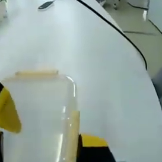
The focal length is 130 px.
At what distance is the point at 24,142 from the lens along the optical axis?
16.7 cm

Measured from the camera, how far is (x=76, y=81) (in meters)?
0.249

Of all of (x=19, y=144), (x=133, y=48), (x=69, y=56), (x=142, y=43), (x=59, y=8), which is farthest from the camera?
(x=142, y=43)

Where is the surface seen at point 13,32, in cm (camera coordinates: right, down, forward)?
(-23.5, -17.7, 38.1)

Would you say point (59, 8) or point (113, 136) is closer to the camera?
point (113, 136)

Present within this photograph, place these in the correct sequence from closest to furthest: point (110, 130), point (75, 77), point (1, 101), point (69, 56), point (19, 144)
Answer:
point (1, 101) → point (19, 144) → point (110, 130) → point (75, 77) → point (69, 56)

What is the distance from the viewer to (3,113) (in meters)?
0.083

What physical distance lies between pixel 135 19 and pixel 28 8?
8.588ft

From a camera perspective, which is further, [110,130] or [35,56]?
[35,56]

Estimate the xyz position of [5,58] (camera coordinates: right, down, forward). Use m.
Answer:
(-0.201, -0.062, 0.291)

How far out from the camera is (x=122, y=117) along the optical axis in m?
0.205

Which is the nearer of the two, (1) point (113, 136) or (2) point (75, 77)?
(1) point (113, 136)

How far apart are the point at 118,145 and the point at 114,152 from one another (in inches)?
0.51

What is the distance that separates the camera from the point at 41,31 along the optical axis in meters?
0.376

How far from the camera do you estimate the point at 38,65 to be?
0.275m

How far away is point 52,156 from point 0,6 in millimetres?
589

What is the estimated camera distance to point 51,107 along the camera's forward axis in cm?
20.8

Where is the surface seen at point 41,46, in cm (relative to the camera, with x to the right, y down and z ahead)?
(-10.6, -9.7, 32.3)

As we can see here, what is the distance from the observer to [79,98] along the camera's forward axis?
22.6 centimetres

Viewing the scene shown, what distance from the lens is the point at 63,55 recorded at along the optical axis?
0.977 ft

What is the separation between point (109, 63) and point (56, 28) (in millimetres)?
218

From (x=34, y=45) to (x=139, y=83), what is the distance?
0.288 meters

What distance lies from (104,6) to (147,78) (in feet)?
10.672
